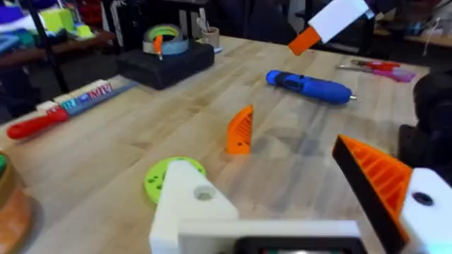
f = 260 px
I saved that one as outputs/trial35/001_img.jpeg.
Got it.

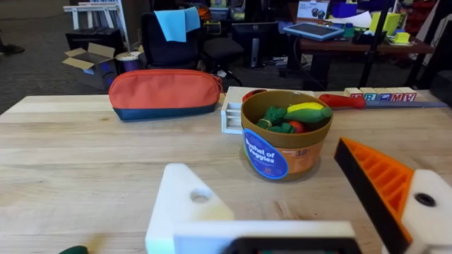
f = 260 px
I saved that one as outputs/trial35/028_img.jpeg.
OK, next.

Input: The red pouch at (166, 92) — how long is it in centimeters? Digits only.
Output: 24.4
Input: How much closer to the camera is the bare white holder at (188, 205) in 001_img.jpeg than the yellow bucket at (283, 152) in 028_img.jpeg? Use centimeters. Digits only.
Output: 26.3
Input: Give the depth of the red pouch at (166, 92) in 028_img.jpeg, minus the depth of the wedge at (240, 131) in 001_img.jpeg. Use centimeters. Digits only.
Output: 12.9
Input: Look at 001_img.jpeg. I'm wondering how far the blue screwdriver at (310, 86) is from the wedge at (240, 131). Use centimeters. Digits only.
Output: 26.5
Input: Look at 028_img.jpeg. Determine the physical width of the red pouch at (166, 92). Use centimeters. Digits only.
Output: 10.5
